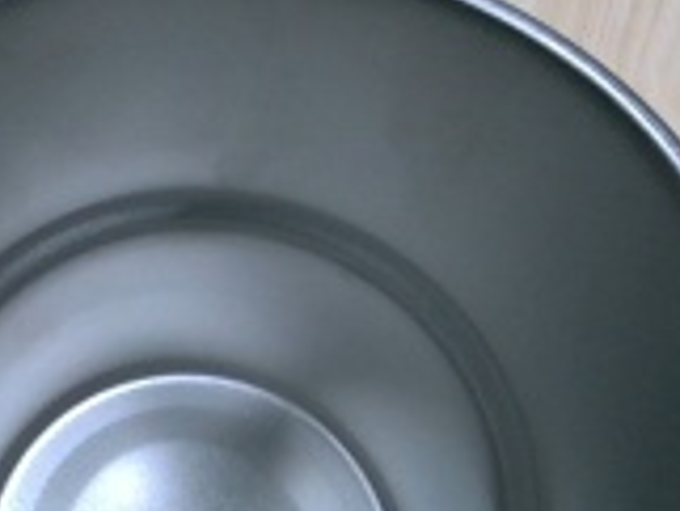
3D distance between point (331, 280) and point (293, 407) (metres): 0.02
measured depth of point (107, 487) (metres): 0.11
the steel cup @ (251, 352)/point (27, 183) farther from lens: steel cup @ (251, 352)
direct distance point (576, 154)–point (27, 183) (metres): 0.05
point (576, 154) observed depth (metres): 0.08
